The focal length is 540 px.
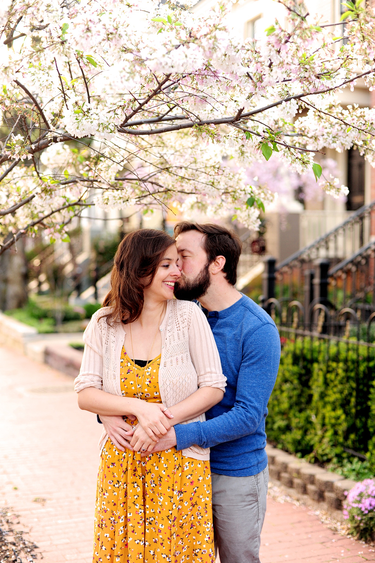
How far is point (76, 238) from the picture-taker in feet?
61.0

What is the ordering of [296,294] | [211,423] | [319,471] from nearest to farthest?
[211,423] < [319,471] < [296,294]

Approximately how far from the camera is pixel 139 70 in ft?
6.91

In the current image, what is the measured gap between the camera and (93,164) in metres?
3.64

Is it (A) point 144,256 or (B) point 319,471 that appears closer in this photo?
(A) point 144,256

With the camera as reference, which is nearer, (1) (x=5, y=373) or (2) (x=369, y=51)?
(2) (x=369, y=51)

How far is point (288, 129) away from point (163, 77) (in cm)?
101

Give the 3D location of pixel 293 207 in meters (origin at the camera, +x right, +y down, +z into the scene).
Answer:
(3.30, -2.32, 16.92)

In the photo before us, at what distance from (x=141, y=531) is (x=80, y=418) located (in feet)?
18.0

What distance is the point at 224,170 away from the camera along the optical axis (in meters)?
3.53

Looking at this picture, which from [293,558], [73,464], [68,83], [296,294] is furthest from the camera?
[296,294]

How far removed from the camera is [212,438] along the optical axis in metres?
2.29

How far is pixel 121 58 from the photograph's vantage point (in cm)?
216

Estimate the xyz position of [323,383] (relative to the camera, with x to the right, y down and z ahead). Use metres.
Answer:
(1.25, 0.94, 5.01)

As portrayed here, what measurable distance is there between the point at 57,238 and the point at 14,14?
1.55 metres

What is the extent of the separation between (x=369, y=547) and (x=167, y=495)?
2.25m

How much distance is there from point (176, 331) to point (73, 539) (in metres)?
2.56

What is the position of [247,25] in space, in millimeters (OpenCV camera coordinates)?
(1752, -7470, 15836)

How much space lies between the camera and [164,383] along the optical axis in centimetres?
232

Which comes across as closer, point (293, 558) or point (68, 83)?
point (68, 83)

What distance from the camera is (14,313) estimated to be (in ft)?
51.7

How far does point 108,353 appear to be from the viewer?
95.8 inches

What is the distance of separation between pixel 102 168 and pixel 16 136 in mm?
729
